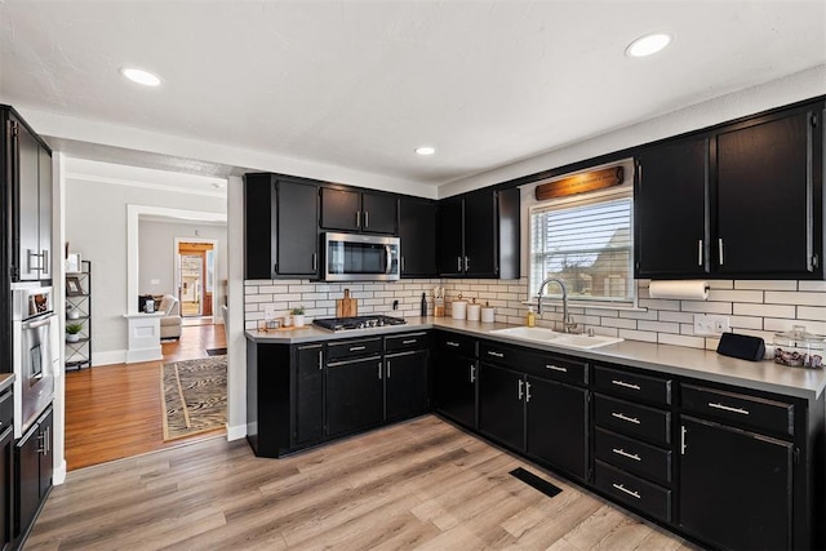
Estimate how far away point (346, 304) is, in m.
3.852
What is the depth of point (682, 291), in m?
2.364
